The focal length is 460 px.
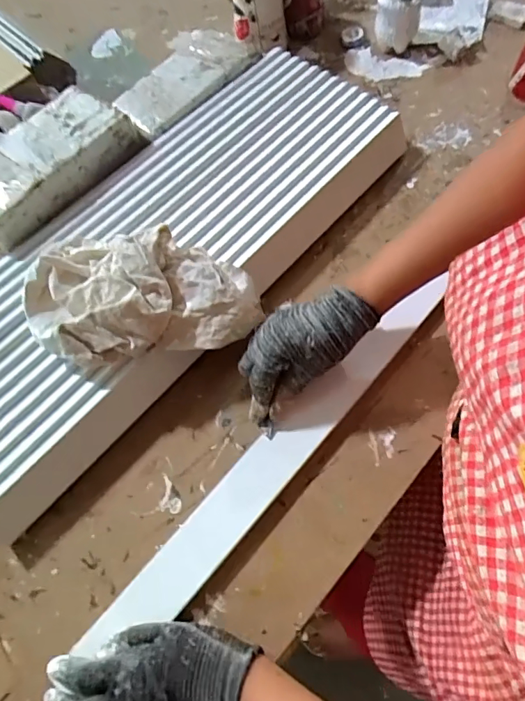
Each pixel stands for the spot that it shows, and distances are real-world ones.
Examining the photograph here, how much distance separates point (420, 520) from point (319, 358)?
0.23 metres

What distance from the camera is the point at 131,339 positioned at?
0.45m

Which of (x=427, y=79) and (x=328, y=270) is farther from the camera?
(x=427, y=79)

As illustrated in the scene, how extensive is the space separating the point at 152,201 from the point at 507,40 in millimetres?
575

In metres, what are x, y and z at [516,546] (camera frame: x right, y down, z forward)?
(0.102, 0.078, 0.186)

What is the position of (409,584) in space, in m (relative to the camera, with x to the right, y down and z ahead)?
(0.152, 0.242, 0.482)

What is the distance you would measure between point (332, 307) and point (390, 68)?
47.9cm

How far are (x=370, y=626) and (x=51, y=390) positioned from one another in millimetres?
463

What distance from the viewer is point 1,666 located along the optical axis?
417 mm

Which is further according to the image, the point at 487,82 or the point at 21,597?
the point at 487,82

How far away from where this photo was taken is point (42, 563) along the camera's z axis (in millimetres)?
451

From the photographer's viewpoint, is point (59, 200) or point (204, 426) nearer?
point (204, 426)

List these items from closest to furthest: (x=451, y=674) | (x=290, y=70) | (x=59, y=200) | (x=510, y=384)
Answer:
(x=510, y=384)
(x=451, y=674)
(x=59, y=200)
(x=290, y=70)

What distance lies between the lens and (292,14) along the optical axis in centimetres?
68.8

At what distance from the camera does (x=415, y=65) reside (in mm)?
691

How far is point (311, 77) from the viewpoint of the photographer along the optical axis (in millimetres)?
630

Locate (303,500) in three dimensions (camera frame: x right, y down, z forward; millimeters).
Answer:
(40, 146, 452)

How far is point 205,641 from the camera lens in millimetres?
375

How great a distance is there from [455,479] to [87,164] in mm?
517

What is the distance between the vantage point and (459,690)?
1.292 feet

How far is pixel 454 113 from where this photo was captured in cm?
64.5

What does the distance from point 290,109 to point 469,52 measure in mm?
293

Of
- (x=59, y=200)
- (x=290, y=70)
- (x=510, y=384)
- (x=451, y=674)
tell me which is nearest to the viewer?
(x=510, y=384)
